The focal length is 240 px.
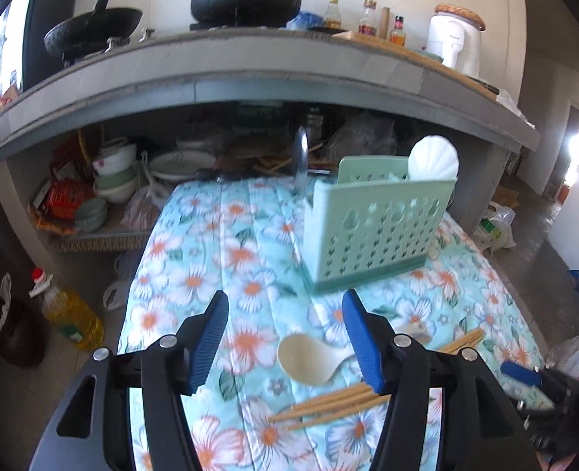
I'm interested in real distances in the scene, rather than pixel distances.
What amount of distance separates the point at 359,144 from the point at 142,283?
1.969 ft

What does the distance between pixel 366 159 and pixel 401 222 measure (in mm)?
85

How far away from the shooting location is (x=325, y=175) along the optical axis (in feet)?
1.719

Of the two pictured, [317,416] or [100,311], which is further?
[100,311]

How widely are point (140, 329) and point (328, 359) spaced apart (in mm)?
200

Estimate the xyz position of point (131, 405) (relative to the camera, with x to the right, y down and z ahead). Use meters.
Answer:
(-0.149, 0.161, 0.148)

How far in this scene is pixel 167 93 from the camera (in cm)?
31.0

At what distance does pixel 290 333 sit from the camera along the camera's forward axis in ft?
0.779

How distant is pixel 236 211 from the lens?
0.388m

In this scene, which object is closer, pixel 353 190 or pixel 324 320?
pixel 353 190

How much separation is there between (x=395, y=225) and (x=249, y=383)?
22.6 centimetres

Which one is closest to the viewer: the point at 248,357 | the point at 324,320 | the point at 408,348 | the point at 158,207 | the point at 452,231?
the point at 408,348

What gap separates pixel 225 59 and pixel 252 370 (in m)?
0.380

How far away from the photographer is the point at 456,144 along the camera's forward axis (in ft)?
2.025

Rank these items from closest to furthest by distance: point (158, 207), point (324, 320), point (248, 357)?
1. point (248, 357)
2. point (324, 320)
3. point (158, 207)

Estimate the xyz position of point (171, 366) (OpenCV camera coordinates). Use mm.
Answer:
(-39, 43, 64)

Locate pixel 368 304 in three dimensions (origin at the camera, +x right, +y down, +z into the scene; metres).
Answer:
(0.092, 0.080, 0.263)

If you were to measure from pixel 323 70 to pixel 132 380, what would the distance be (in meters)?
0.391

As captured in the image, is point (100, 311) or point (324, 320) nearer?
point (324, 320)

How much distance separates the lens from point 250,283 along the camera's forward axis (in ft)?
0.924

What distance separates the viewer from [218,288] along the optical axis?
269 mm

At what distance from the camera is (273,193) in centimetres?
43.6

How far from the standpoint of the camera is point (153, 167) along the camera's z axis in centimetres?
57.7
